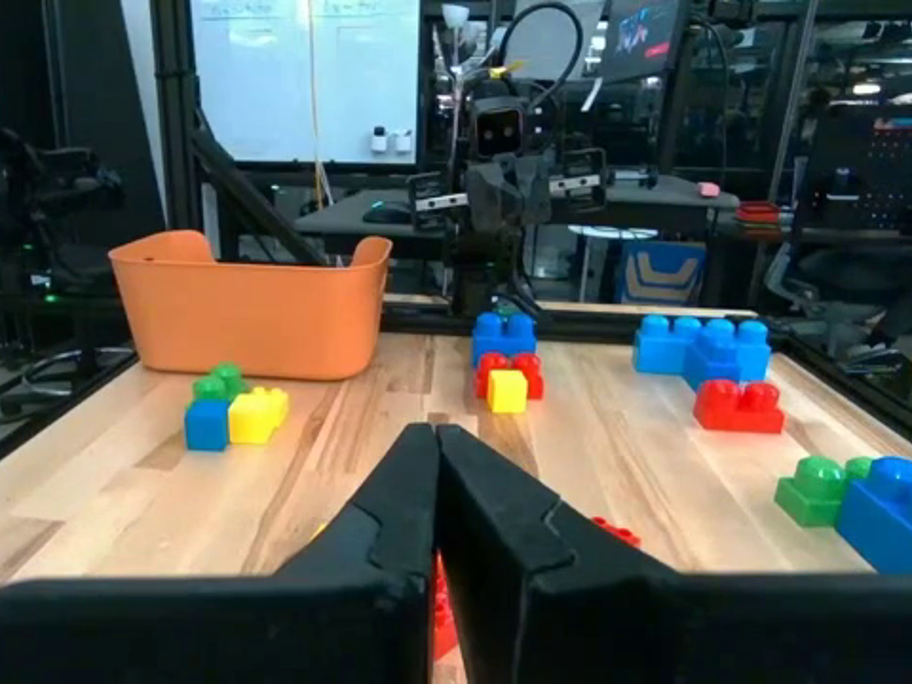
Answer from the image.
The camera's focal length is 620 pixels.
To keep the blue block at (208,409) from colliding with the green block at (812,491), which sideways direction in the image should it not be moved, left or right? right
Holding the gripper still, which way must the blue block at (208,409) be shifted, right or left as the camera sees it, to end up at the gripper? right
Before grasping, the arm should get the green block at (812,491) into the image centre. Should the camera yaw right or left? right
